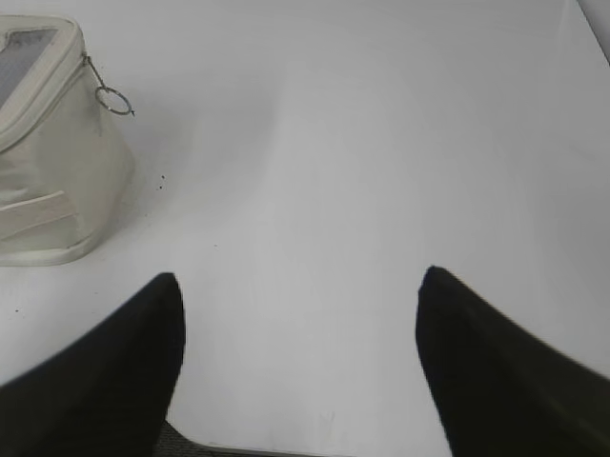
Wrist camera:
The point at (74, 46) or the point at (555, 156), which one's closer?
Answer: The point at (74, 46), it seems.
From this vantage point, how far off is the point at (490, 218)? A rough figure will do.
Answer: About 0.41 m.
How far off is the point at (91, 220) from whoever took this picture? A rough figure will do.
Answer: I'd say 0.38 m.
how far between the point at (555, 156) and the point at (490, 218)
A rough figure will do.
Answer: I'd say 0.10 m.
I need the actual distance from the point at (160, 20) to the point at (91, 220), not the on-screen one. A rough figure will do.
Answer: My estimate is 0.32 m.
